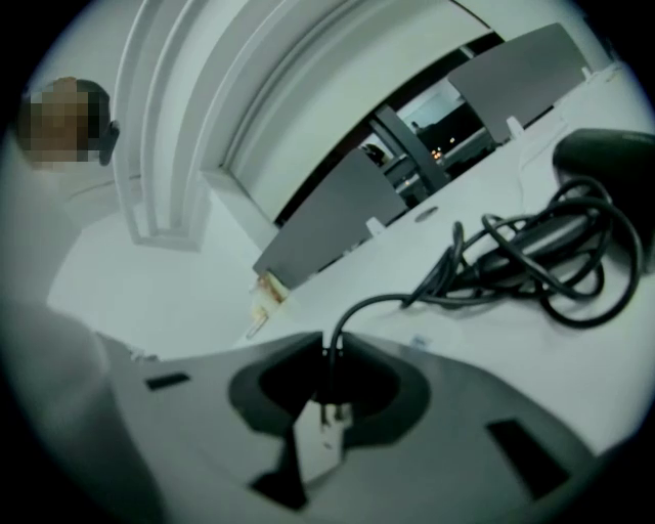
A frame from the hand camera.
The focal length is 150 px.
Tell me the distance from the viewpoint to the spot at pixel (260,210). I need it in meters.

1.001 meters

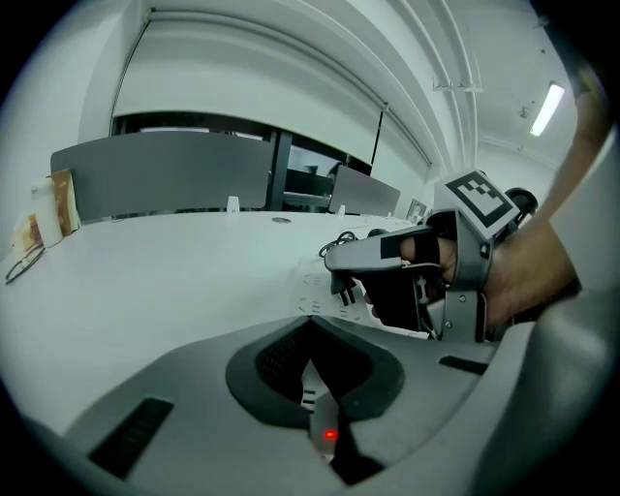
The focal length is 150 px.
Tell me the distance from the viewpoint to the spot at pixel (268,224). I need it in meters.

0.436 meters

